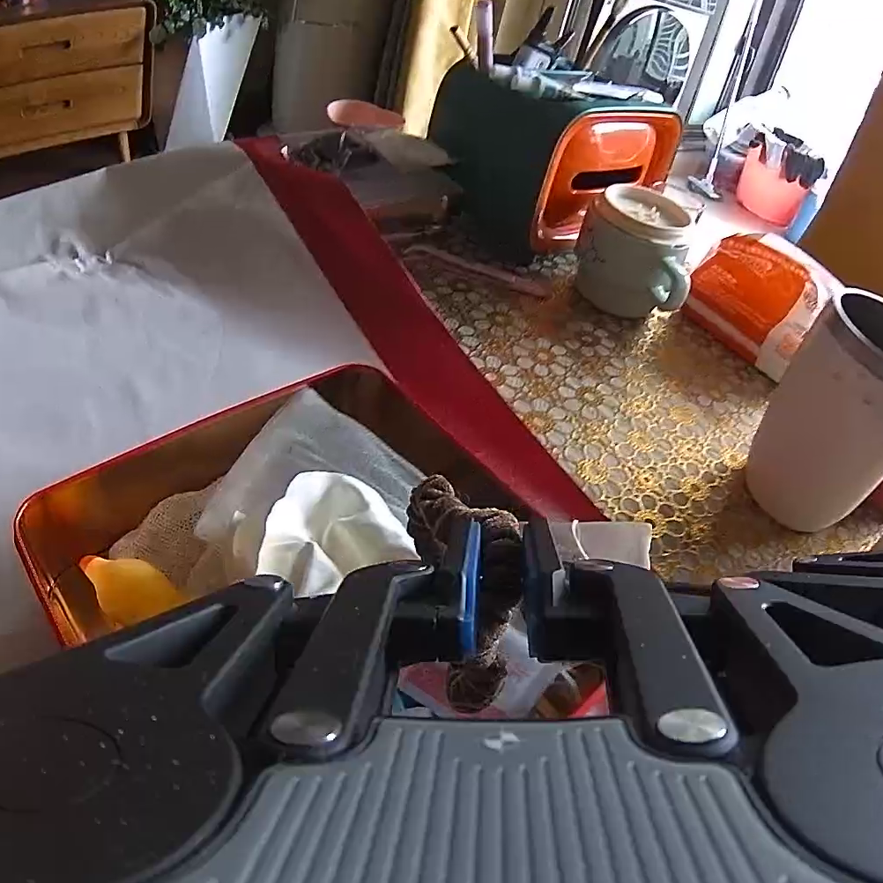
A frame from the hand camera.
After a horizontal flip of the picture, would the green mug sit further to the right or left than the brown hair scrunchie?
left

Suppose the brown hair scrunchie is centered in the frame; which way should the camera turn to center the green mug instead, left or right?
right

Sorting items by how far they are from the camera, closest first, does the green mug come after the brown hair scrunchie?
yes

If a grayscale depth render shows close things white and distant things black, which would be whiter, the brown hair scrunchie or the green mug?
the brown hair scrunchie

